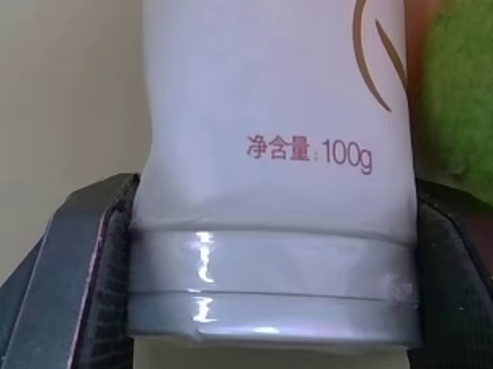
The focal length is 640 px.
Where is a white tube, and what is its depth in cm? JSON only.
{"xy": [273, 223], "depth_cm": 7.4}
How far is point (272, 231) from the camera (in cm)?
7.4
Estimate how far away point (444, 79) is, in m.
0.102
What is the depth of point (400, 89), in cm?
8.7
